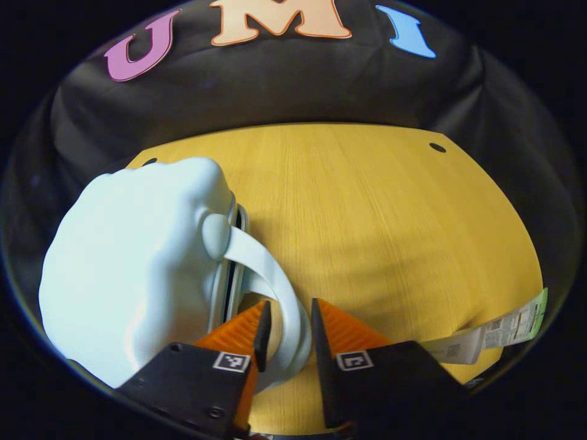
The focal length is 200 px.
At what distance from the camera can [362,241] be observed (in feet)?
0.82

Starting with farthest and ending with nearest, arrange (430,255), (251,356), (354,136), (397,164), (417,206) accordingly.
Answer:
(354,136)
(397,164)
(417,206)
(430,255)
(251,356)

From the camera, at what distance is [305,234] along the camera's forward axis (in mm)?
263

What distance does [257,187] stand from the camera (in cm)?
32.9

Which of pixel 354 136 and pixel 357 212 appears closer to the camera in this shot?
pixel 357 212

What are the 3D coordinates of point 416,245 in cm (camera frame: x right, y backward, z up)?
(17.6, -23.8, -4.0)

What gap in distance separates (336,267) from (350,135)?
1.246ft

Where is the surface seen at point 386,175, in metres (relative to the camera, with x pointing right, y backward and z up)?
(0.176, -0.334, 0.096)

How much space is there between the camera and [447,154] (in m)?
0.39

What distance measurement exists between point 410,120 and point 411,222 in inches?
17.07

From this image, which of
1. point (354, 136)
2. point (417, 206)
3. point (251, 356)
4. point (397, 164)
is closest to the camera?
point (251, 356)

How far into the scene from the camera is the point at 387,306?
0.19 metres

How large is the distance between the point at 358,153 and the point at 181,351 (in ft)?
1.44

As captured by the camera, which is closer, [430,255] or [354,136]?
[430,255]

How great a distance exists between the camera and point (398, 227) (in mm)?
259

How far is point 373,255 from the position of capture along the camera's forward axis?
0.23 metres

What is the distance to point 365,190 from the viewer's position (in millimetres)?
309

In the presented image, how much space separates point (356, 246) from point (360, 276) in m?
0.05

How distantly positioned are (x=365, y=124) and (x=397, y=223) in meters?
0.39

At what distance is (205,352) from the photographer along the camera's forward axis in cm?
6.2

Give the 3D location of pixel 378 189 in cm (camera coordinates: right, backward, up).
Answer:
(14.7, -31.0, 5.9)

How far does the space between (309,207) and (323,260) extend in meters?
0.10

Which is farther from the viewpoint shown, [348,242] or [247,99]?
[247,99]
